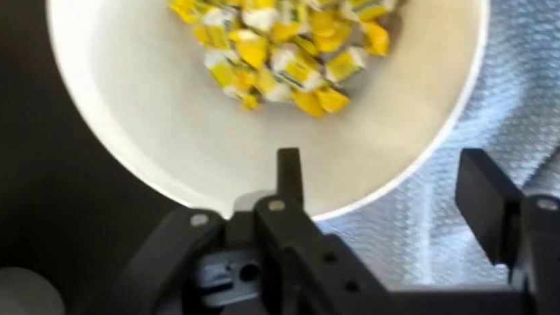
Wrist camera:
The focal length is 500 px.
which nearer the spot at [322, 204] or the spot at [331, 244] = spot at [331, 244]
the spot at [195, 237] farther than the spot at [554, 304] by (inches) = 1
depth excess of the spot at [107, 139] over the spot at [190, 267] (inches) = 4
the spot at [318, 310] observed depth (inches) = 3
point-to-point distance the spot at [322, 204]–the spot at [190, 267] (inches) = 4
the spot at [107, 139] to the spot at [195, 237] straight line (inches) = 4
